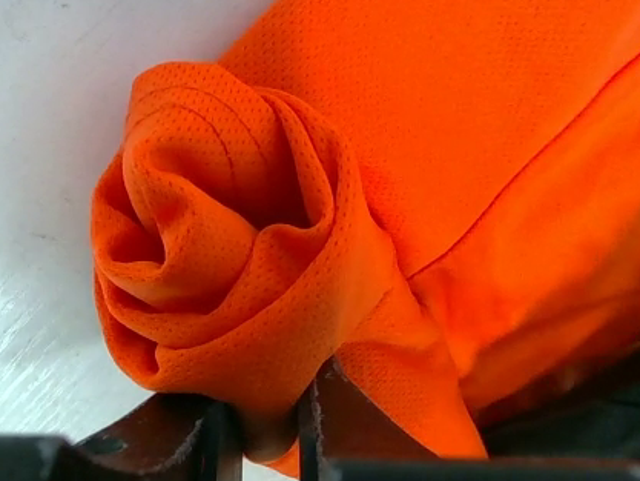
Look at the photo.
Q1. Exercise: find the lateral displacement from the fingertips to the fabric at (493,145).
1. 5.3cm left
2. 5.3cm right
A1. 2

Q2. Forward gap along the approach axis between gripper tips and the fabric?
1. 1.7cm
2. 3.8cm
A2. 2

